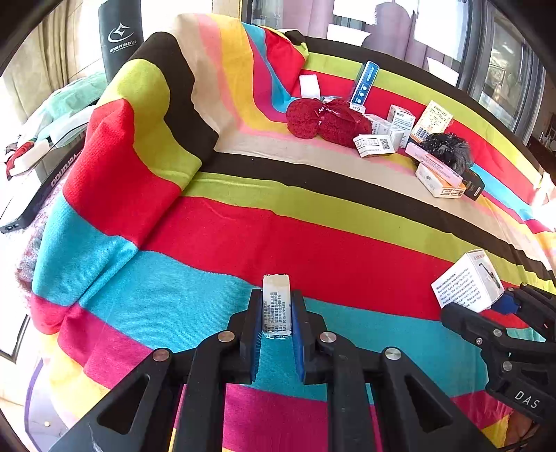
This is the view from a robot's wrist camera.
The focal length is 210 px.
the surface at x=176, y=180 depth value: 16.8 cm
farther target (the surface at x=350, y=299, the surface at x=221, y=76): the surface at x=221, y=76
the surface at x=199, y=130 depth (from camera): 18.9 cm
nearest to cam (the surface at x=350, y=136|the surface at x=116, y=223): the surface at x=116, y=223
estimated depth of the surface at x=295, y=66: 28.5 cm
